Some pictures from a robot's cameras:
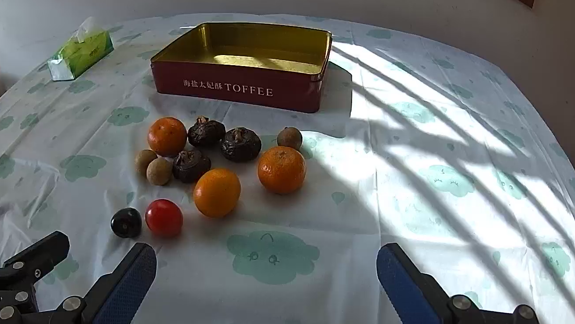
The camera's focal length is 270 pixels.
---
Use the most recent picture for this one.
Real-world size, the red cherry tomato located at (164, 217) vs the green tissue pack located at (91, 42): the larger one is the green tissue pack.
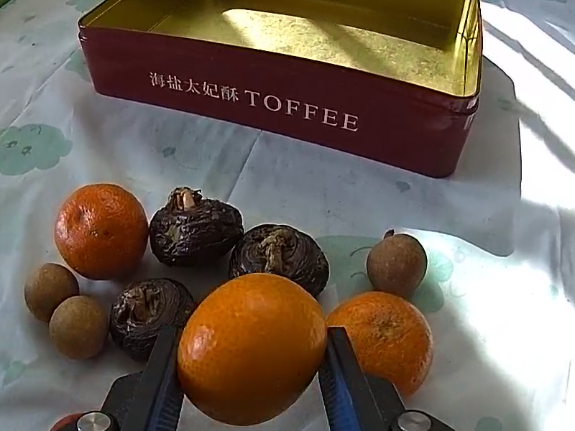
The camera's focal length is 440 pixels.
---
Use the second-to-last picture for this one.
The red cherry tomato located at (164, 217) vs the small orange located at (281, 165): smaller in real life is the red cherry tomato.
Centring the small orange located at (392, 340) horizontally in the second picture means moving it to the left.
